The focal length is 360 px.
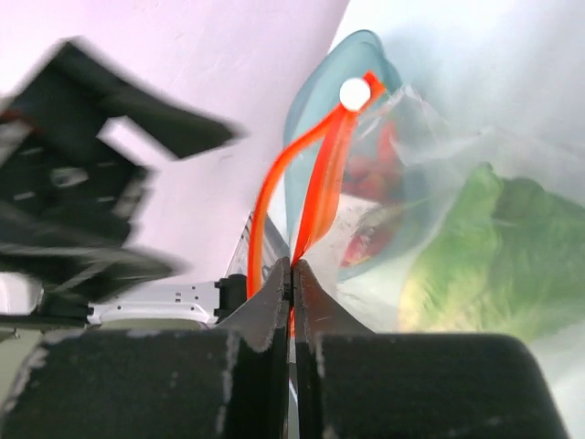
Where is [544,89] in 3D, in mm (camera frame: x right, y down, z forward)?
(247, -133, 353)

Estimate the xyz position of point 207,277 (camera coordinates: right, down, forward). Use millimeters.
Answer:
(-243, 152, 978)

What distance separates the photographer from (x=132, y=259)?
0.636ft

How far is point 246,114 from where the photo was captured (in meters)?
0.79

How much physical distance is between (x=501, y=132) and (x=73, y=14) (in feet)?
2.25

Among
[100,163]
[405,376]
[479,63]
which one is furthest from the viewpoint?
[479,63]

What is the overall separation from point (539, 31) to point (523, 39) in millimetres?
16

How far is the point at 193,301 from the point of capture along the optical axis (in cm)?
58.7

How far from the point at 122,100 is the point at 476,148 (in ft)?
1.17

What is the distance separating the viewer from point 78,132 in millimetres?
245

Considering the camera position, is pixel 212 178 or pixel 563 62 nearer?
pixel 563 62

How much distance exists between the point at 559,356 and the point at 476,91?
29.5 cm

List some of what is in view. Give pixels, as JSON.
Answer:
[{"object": "red-orange zipper", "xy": [315, 197]}]

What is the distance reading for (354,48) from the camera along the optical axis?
531mm

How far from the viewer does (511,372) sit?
32mm

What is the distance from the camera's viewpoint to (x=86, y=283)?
22.5 centimetres

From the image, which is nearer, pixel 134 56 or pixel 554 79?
pixel 554 79

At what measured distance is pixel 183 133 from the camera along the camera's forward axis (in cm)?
23.9
